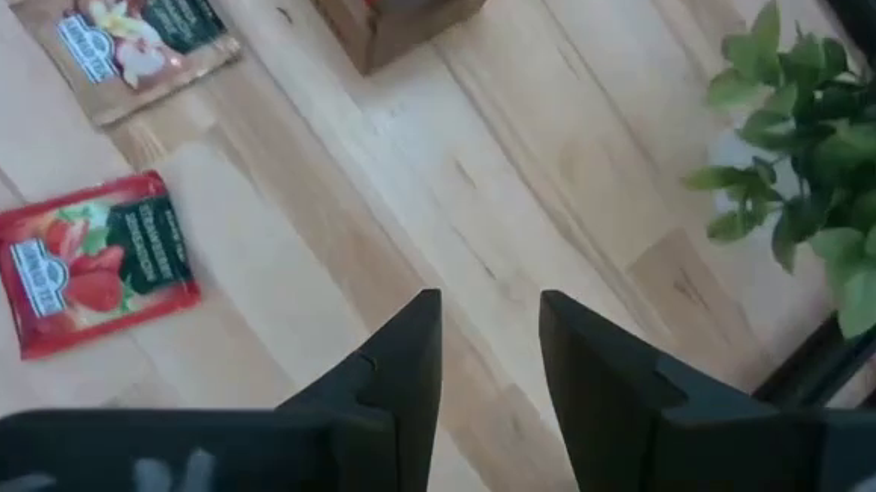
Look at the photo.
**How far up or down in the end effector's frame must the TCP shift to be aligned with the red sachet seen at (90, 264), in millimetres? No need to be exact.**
39mm down

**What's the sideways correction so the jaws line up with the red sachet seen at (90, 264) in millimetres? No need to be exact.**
172mm to the left

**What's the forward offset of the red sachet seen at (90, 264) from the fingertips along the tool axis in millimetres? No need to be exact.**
approximately 104mm

